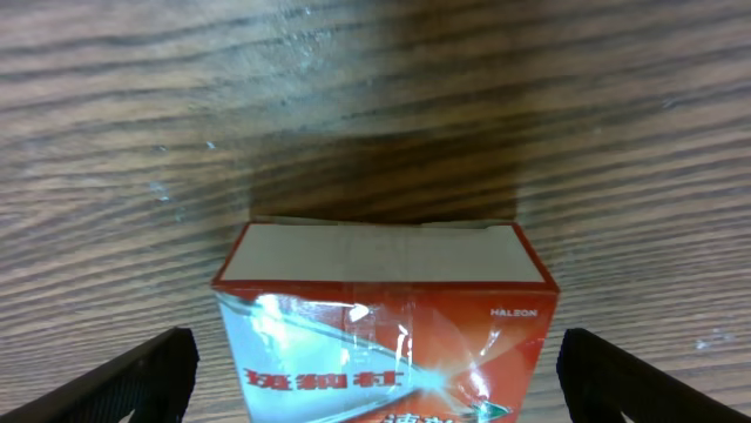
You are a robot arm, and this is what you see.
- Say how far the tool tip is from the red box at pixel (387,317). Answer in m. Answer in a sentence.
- The red box at pixel (387,317) sits 0.022 meters from the gripper's fingertips.
